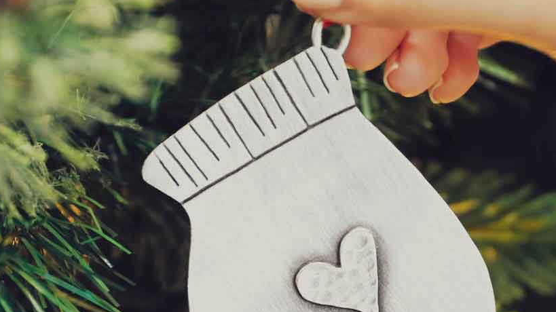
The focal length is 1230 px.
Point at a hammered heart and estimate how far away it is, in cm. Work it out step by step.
Position in the image: (344, 275)
Edge pixels: (310, 302), (377, 251)
Size in pixels = √((377 - 310)² + (302 - 251)²) = 84 px
Actual size ≈ 1.8 cm
Depth = focal length · actual size / size in pixels = 1230 · 1.8 / 84 = 26.4 cm
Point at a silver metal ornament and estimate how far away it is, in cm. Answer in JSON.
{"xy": [326, 249], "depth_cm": 26.1}
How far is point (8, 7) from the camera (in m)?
0.191
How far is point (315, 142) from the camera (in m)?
0.260
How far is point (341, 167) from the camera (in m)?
0.261
